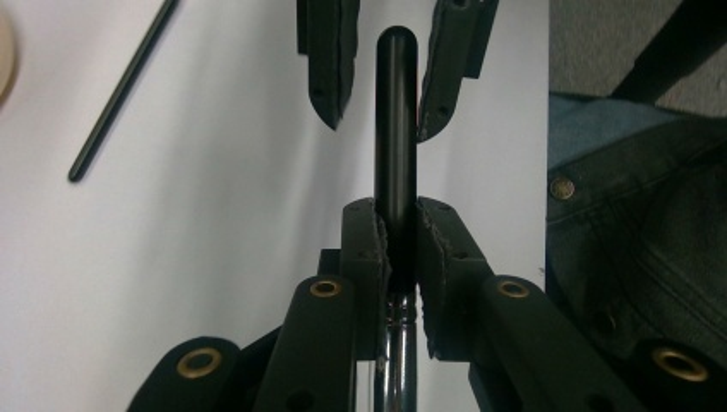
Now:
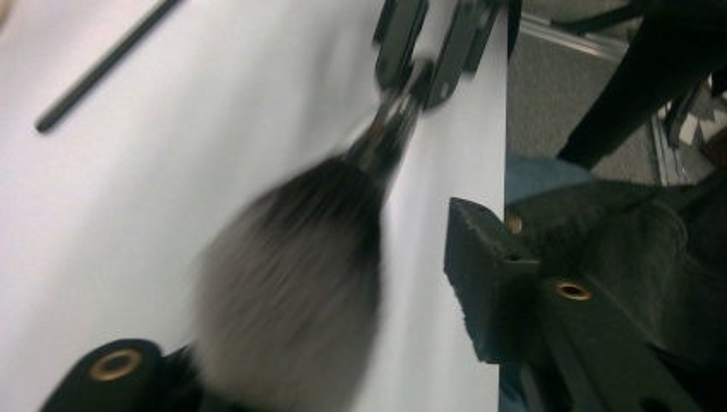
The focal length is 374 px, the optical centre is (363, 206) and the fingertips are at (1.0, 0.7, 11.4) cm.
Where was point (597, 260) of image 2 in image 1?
[664, 228]
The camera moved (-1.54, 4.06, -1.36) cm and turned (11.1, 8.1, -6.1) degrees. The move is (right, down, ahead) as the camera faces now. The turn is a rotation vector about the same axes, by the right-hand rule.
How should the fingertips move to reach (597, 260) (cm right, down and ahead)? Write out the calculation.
Match in image 1: (664, 228)
Lens distortion: small
Without the rotation = (664, 228) rotated by (-11.1, -8.1, 6.1) degrees = (587, 324)
Parallax in y = 324 - 260 = 64 px
Pixels from centre = 324 - 206 = 118 px
Depth = (focal length * move down - pixels from centre * move ahead) / parallax = (374 * 4.06 - 118 * (-1.36)) / 64 = (1518.44 - (-160.48)) / 64 = 1678.92 / 64 = 26.2 cm
Right of the camera = (x - centre x) * depth / focal length = (597 - 363) * 26.2 / 374 = 16.4 cm
Down from the camera = (y - centre y) * depth / focal length = (260 - 206) * 26.2 / 374 = 3.8 cm
Offset = (right, down, depth) - fingertips = (16.4, 3.8, 26.2) - (1.0, 0.7, 11.4) = (15.4, 3.1, 14.8) cm
If I closed now, would that point be between the fingertips? no
